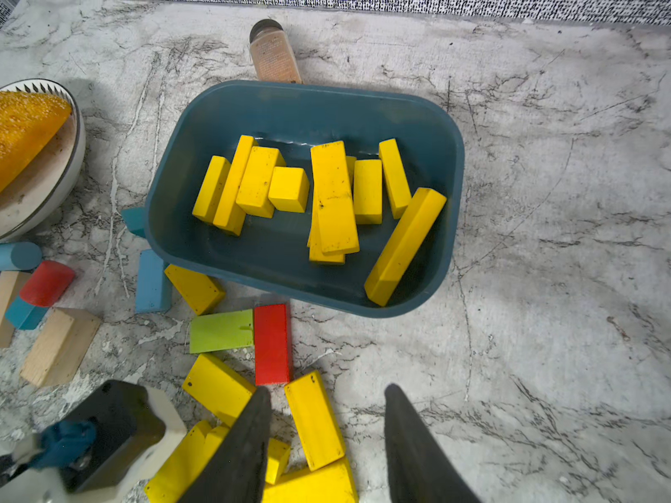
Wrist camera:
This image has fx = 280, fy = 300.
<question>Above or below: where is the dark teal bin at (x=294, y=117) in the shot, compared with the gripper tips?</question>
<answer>above</answer>
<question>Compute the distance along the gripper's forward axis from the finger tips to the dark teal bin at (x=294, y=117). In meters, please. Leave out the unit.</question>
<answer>0.230</answer>
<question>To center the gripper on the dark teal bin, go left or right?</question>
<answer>left</answer>
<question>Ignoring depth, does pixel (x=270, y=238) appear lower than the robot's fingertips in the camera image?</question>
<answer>no</answer>
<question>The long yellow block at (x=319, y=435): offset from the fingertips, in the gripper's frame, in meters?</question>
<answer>left 0.007; down 0.132; forward 0.070</answer>
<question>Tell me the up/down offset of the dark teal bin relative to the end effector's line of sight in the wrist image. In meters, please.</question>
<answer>up 0.068</answer>
